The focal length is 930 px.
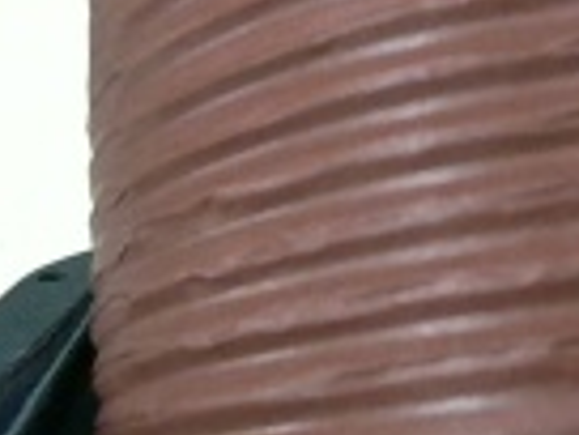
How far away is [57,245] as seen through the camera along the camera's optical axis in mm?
239

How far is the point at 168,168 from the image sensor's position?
0.218 ft

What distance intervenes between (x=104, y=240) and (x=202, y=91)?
0.017 meters

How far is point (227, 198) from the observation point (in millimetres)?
62

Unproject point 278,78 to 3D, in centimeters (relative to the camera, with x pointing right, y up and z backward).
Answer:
(0.0, 0.9, -6.0)

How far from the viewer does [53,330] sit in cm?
8.0

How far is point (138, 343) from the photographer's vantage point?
6.8 centimetres

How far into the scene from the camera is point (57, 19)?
0.270 metres

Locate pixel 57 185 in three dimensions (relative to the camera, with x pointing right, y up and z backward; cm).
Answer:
(-5.6, 0.8, -24.6)

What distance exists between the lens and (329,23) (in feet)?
0.192

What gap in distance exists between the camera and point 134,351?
6.9cm

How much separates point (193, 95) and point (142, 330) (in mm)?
17

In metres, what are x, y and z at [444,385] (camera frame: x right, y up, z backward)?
(0.009, -0.009, -0.051)

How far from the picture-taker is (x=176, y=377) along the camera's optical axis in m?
0.064

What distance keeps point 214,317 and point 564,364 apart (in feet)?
0.076

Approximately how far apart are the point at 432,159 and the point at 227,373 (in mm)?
19

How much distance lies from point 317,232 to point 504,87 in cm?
1.4
